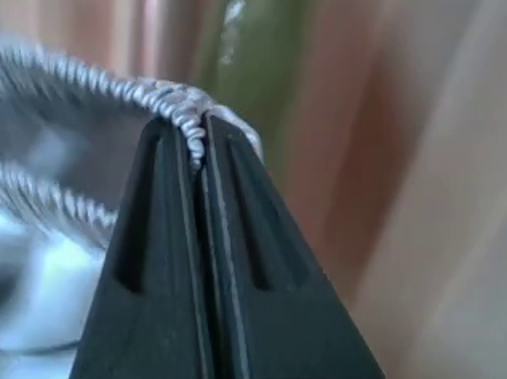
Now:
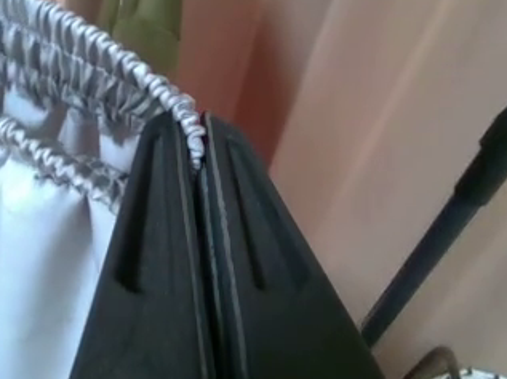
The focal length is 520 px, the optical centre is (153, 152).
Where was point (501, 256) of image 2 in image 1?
out of view
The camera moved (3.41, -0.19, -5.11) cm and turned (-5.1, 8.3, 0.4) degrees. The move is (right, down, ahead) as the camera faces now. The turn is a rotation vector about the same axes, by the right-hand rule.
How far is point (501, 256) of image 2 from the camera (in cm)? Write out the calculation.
Match in image 1: out of view, so can't triangulate
Depth by eye ≈ 63.1 cm
